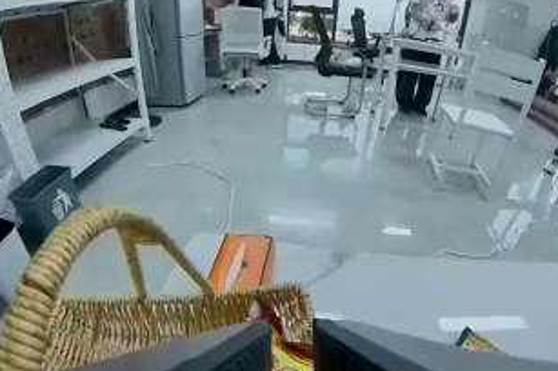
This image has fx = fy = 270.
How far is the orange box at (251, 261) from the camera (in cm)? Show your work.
Physical span ≈ 8.9 cm
Edge pixels: (215, 261), (273, 261)
Apparent span = 273 − 215 = 58 px
Depth = focal length × physical span ÷ apparent span = 270 × 8.9 ÷ 58 = 41.4 cm
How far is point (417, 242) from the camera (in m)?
1.16
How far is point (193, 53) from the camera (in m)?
2.44
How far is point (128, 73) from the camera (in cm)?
227.8
